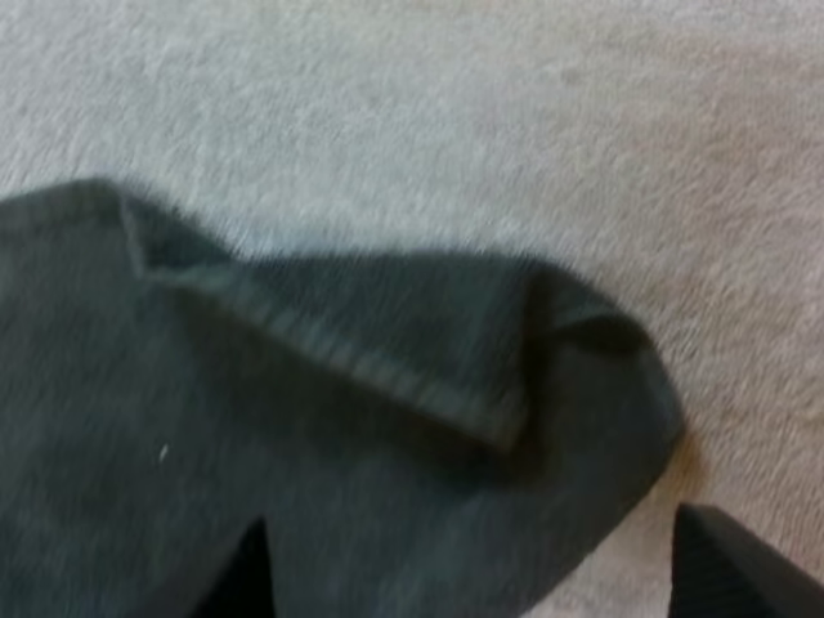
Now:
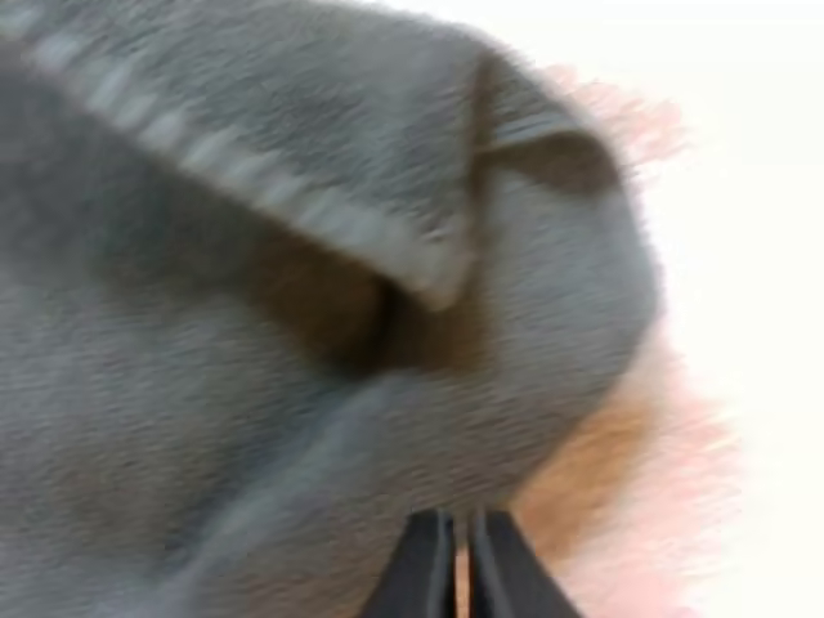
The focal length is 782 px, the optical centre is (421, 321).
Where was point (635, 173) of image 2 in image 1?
[676, 328]
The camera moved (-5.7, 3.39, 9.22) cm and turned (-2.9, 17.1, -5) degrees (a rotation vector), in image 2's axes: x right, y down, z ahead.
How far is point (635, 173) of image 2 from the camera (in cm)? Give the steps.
Match in image 1: (676, 328)
Lens distortion: small
Without the rotation = (676, 328) rotated by (2.9, -17.1, 5) degrees = (435, 300)
Disparity in x = 435 − 635 = -200 px
Pixels from centre = 435 − 421 = 14 px
Depth = (focal length × move right − pixels from centre × move ahead) / disparity = (782 × (-5.7) − 14 × 9.22) / (-200) = (-4457.4 − 129.08) / (-200) = -4586.48 / (-200) = 22.9 cm
